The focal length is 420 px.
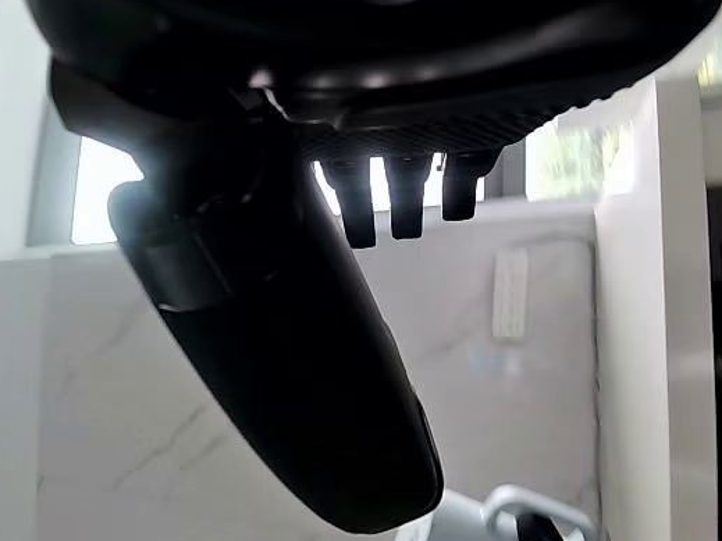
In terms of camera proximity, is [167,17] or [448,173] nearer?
[167,17]

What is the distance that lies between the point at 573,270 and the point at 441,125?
3.103 feet

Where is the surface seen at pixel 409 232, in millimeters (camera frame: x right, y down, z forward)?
(19, -15, 163)

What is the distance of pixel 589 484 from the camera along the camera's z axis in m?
0.827

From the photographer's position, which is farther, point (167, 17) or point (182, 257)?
point (182, 257)

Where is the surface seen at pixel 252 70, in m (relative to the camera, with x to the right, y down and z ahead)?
(-0.013, -0.023, 0.049)

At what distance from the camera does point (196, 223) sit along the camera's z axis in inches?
2.55

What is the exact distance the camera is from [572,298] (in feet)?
2.940

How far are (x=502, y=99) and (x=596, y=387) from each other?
3.116 ft

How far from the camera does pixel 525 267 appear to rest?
3.082 feet

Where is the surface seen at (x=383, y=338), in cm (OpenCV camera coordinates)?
(0.5, 1.6, 9.6)

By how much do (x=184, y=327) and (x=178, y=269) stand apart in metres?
0.016

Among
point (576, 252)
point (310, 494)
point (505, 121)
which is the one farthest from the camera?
point (576, 252)

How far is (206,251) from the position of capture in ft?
0.222

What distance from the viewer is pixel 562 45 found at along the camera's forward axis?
0.048 meters

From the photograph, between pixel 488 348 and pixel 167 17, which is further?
pixel 488 348

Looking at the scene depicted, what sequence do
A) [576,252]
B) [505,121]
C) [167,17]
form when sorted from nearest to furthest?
[167,17] → [505,121] → [576,252]

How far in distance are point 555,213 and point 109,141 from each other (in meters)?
1.002

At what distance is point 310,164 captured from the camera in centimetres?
7.7

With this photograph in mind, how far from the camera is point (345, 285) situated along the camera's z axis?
0.273 ft

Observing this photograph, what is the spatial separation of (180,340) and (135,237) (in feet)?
0.087

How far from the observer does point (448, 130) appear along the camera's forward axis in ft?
0.237

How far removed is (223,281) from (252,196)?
0.016 meters
